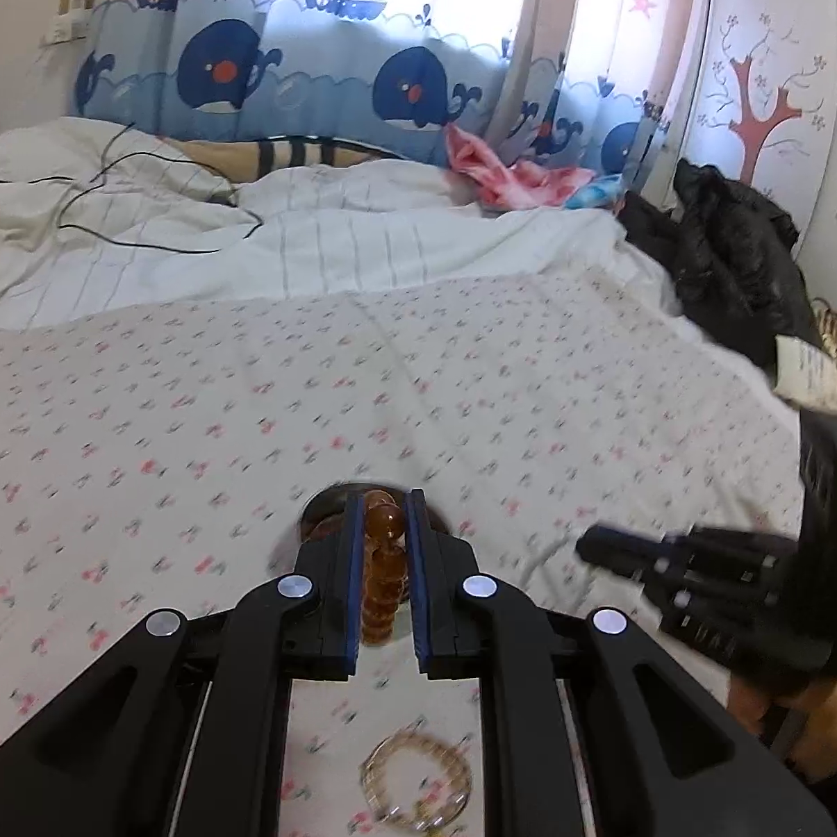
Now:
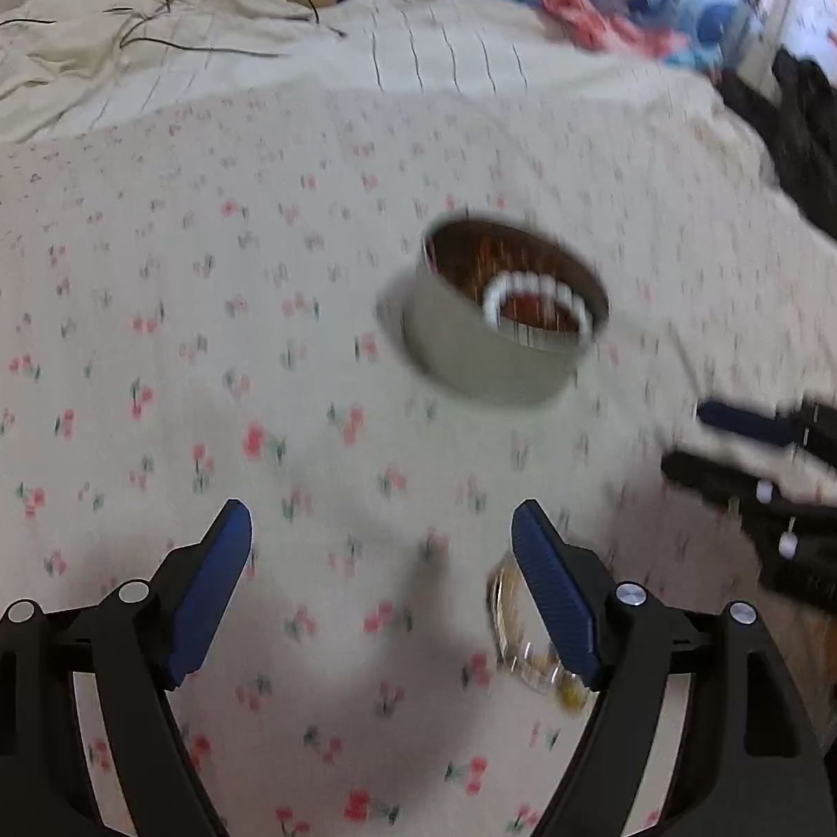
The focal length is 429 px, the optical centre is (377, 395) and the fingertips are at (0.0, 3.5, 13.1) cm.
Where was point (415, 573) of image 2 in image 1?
[307, 763]
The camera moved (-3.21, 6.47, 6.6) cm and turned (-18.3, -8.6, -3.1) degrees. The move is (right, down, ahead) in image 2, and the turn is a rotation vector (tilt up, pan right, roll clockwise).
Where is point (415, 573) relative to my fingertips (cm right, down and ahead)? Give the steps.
In image 1: (307, 763)
Lens distortion: too large to triangulate
Depth ≈ 15.4 cm
Right of the camera ≈ 1.5 cm
Down from the camera ≈ 6.8 cm
From the fingertips = (right, down, depth) - fingertips = (1.5, 6.8, 15.4) - (0.0, 3.5, 13.1) = (1.5, 3.3, 2.3) cm
Between the fingers? no
